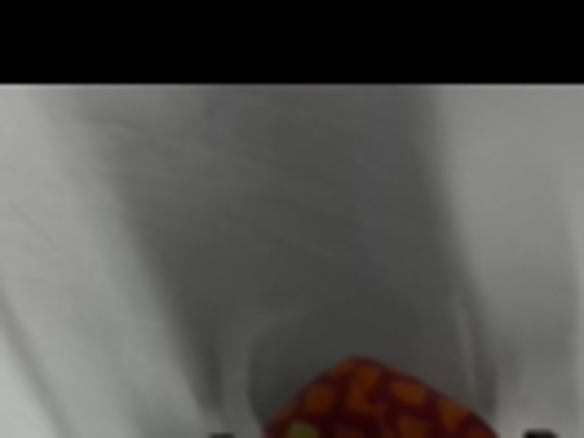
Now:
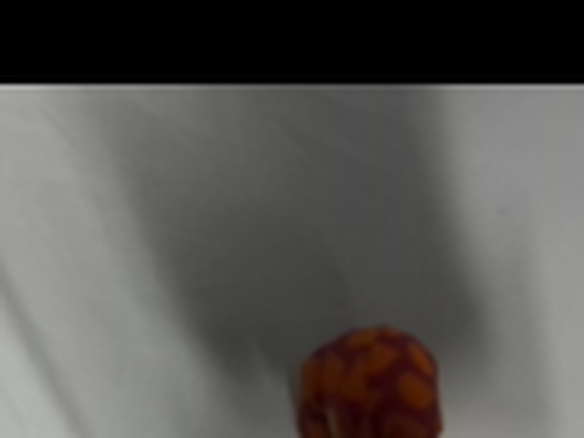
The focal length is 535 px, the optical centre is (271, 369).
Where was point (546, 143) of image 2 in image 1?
[498, 247]
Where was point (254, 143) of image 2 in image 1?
[221, 244]
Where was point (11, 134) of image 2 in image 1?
out of view
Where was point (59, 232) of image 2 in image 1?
[35, 322]
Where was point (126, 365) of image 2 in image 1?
out of view
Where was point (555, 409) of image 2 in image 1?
out of view
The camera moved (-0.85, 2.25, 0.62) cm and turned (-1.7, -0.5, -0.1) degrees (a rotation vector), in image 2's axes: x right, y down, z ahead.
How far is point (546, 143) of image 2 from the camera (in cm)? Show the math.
Match in image 1: (498, 247)
Lens distortion: small
With the camera's turn undone = (498, 247) rotated by (1.7, 0.5, 0.1) degrees = (505, 230)
Shift in y = 230 − 143 = 87 px
Pixels from centre = 230 − 369 = -139 px
Depth = (focal length × move down − pixels from centre × move ahead) / shift = (535 × 2.25 − (-139) × 0.62) / 87 = (1203.75 − (-86.18)) / 87 = 1289.93 / 87 = 14.8 cm
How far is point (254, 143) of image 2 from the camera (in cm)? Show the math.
Match in image 1: (221, 244)
Lens distortion: small
With the camera's turn undone = (221, 244) rotated by (1.7, 0.5, 0.1) degrees = (226, 227)
Shift in y = 227 − 143 = 84 px
Pixels from centre = 227 − 369 = -142 px
Depth = (focal length × move down − pixels from centre × move ahead) / shift = (535 × 2.25 − (-142) × 0.62) / 84 = (1203.75 − (-88.04)) / 84 = 1291.79 / 84 = 15.4 cm
